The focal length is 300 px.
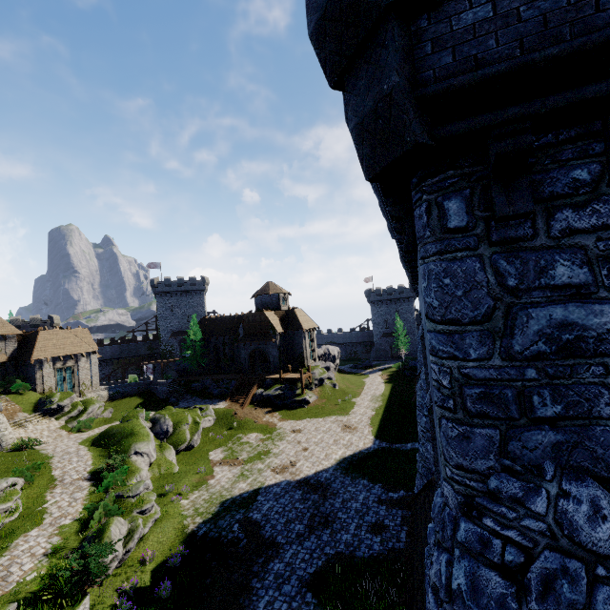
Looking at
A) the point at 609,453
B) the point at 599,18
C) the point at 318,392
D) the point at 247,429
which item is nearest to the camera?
the point at 599,18

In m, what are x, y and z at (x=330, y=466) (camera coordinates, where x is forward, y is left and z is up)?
(24.02, -1.99, -12.72)

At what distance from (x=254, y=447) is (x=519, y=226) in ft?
98.3

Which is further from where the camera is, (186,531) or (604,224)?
(186,531)

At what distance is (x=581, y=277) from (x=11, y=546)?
2364cm

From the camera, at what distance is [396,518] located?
58.6ft

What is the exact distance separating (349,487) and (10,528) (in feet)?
63.4

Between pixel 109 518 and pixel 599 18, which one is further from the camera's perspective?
pixel 109 518

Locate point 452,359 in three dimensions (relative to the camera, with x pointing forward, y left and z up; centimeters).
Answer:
(351, -170, -63)

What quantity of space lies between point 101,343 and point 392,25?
73032 mm

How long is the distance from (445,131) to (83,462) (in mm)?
29179

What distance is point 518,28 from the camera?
9.23ft

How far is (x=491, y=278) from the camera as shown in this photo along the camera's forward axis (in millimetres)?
3314

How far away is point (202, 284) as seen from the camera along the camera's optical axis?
224 ft

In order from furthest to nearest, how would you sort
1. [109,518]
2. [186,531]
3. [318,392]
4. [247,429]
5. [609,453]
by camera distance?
[318,392] > [247,429] > [186,531] > [109,518] > [609,453]

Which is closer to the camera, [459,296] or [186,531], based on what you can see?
[459,296]

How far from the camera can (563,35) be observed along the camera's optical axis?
2699mm

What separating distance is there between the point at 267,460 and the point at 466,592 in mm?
25270

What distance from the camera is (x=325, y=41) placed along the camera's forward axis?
3.75 meters

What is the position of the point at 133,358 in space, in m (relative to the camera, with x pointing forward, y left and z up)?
(63.91, 35.85, -11.28)

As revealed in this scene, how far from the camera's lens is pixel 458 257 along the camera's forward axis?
135 inches

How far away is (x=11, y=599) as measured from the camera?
11945 millimetres

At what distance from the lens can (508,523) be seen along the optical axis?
10.1 ft
